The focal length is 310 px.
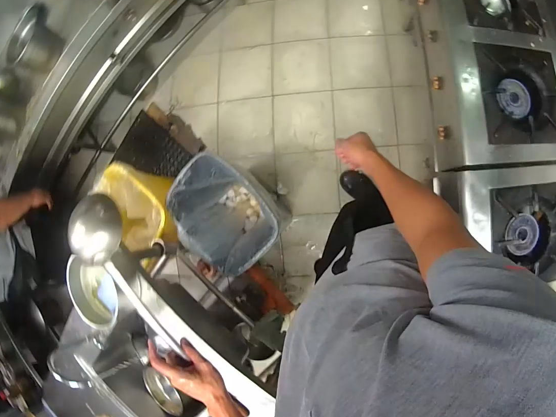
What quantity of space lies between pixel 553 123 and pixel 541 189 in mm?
213

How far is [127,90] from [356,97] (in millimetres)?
1284

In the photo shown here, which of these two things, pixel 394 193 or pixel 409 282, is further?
pixel 394 193

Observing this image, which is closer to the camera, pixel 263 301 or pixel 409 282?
pixel 409 282

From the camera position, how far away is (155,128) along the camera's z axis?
169.0 centimetres

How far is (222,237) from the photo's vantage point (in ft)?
4.00

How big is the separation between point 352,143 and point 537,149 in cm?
58.3

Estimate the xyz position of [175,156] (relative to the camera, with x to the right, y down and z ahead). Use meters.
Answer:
(-0.580, -0.270, 1.668)

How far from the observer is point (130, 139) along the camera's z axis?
1706 mm

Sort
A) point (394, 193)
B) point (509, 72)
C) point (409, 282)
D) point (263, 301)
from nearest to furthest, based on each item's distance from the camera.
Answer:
1. point (409, 282)
2. point (394, 193)
3. point (509, 72)
4. point (263, 301)

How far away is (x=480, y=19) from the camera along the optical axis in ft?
2.08

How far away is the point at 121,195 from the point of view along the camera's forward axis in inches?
43.01

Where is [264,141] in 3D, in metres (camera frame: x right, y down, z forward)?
(-0.070, -0.331, 1.554)

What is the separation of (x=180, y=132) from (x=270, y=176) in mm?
589

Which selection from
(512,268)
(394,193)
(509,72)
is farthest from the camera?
(509,72)

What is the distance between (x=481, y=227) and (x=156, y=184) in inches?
62.25

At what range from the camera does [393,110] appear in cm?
140.6

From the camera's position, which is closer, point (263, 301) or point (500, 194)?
point (500, 194)

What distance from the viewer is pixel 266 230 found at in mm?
1117

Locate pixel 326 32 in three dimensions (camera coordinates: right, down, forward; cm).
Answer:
(22.1, -91.8, 144.2)

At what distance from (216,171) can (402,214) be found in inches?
35.13

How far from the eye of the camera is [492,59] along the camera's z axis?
642 millimetres

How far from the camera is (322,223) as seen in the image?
152.5 cm
